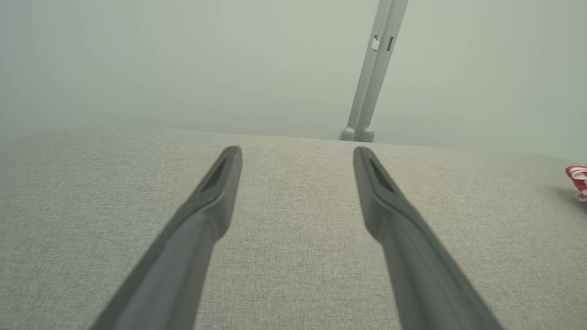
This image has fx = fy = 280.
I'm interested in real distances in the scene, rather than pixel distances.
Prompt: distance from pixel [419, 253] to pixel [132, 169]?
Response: around 34.8 cm

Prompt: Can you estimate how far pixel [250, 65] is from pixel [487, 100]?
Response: around 70.6 cm

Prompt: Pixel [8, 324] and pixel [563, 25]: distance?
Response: around 118.3 cm

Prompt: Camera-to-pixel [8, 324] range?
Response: around 18.7 cm

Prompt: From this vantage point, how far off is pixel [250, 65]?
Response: around 67.1 cm

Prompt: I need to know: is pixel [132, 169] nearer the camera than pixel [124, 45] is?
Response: yep

